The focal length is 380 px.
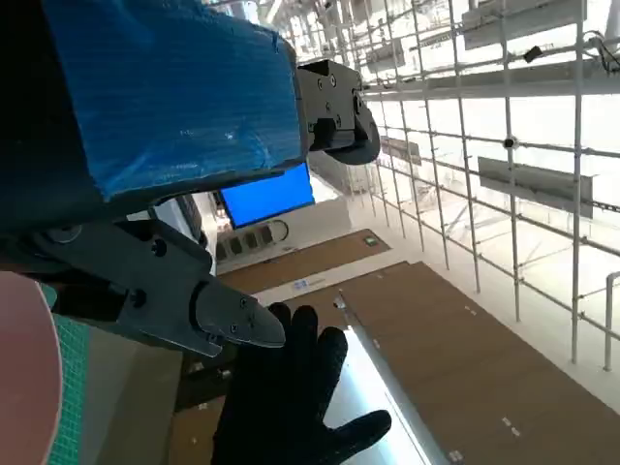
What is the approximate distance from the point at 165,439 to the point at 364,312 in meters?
1.83

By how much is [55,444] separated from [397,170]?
4.70 m

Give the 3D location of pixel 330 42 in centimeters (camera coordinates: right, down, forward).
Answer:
(29.9, -262.4, 514.1)

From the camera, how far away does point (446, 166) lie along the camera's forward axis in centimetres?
377.4

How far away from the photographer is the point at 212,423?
241.2 centimetres

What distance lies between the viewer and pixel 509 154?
9.613ft

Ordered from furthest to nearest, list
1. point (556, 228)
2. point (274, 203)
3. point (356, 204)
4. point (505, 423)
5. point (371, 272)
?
point (356, 204)
point (371, 272)
point (556, 228)
point (505, 423)
point (274, 203)

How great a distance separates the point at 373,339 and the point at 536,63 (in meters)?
2.24

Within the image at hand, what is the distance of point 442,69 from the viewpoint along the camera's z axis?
10.892 ft

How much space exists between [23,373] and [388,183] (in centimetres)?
510.6

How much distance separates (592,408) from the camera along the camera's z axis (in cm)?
203.7

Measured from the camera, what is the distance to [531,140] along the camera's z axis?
2719 millimetres

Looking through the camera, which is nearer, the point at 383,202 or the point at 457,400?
the point at 457,400

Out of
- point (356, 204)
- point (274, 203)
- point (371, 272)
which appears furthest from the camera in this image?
point (356, 204)

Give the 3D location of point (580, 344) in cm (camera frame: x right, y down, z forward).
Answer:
(185.1, 74.5, 256.0)

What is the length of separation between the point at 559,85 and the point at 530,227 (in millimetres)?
1250

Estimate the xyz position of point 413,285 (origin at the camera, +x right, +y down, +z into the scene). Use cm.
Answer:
(98.6, 47.5, 358.9)

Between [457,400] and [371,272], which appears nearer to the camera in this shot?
[457,400]

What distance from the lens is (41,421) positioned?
26.9cm

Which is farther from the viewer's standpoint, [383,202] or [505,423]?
[383,202]

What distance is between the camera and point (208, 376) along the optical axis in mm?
2880

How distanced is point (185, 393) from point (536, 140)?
3.10 meters

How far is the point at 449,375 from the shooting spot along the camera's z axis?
2475 millimetres
